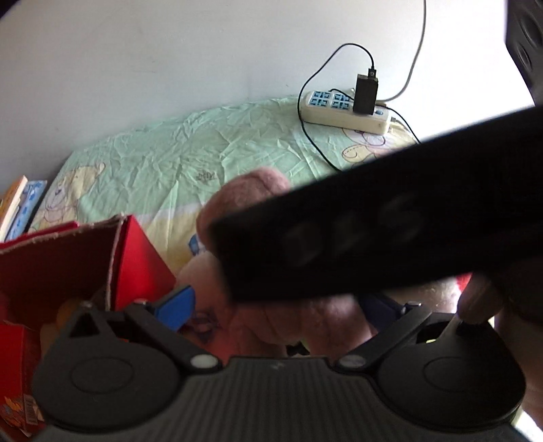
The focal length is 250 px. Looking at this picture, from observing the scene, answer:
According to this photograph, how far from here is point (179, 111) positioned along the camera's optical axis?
0.487 meters

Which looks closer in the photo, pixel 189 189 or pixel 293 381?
pixel 293 381

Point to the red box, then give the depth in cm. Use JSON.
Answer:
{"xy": [68, 258], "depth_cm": 15.5}

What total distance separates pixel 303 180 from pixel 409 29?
44.6 cm

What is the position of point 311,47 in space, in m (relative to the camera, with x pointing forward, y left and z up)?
(0.416, -0.063, 0.360)

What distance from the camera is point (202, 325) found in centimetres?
17.4

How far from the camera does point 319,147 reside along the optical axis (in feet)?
1.251

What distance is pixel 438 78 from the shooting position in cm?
46.7

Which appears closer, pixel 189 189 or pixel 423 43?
pixel 189 189

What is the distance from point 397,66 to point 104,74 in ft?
2.138

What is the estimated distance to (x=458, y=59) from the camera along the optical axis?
41.5 centimetres

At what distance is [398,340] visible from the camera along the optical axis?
0.226ft

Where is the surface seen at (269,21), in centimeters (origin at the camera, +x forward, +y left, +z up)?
(36.3, 2.0, 38.8)

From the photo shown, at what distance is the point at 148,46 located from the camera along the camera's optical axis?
0.354 meters

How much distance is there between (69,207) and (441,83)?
877mm

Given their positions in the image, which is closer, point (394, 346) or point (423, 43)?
point (394, 346)

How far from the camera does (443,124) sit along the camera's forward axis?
582 mm

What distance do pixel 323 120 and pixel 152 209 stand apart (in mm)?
315
